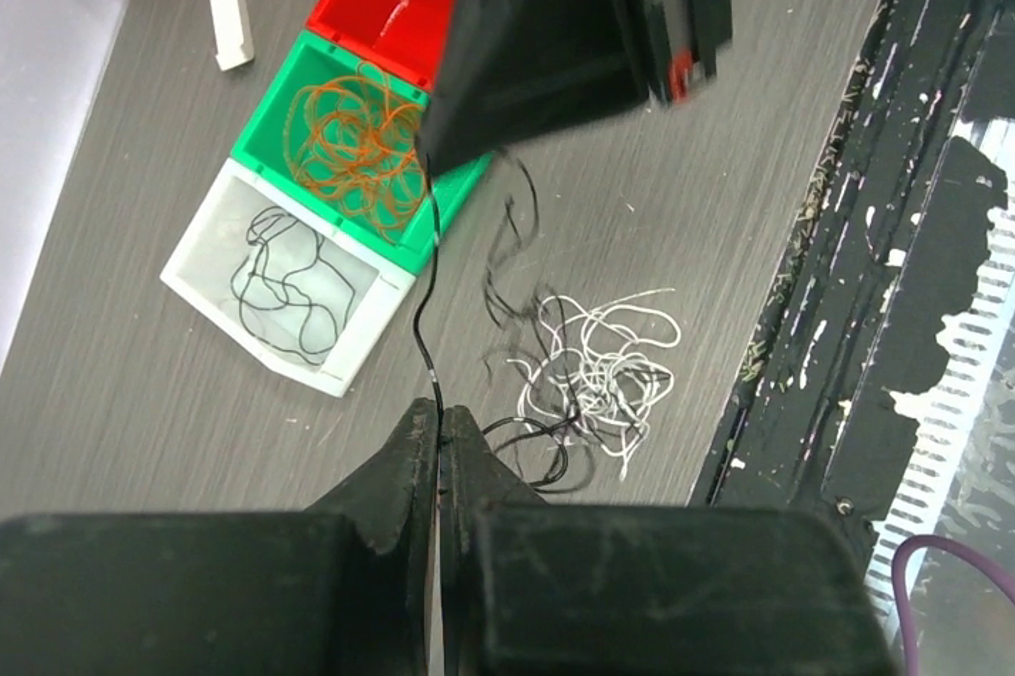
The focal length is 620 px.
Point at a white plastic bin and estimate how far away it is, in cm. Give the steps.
Location: (296, 291)
Endpoints: (191, 225), (374, 344)
Span in the image = √((374 - 191)² + (344 - 225)²) = 218 px
Real span ≈ 18.5 cm
Distance = focal length × real span / span in the image = 620 × 18.5 / 218 = 52.6 cm
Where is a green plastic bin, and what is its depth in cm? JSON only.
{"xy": [318, 63], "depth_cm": 51.0}
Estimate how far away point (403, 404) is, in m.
0.527
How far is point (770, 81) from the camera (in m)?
0.456
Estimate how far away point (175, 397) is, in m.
0.604
